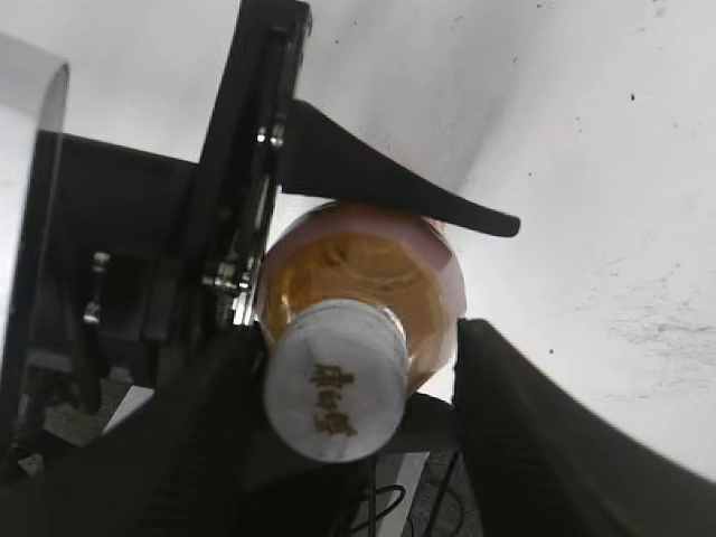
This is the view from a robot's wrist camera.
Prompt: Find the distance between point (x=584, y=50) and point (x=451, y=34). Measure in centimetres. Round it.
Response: Just about 7 centimetres.

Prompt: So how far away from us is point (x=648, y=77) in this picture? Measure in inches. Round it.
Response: Depth: 11 inches.

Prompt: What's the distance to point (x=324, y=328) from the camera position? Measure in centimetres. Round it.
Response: The camera is 11 centimetres from point (x=324, y=328).

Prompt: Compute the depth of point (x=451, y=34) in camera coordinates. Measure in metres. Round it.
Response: Its depth is about 0.30 metres.

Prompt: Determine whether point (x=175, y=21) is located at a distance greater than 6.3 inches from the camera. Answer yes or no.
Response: Yes

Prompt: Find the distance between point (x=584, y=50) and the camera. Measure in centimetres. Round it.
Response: Estimated at 29 centimetres.

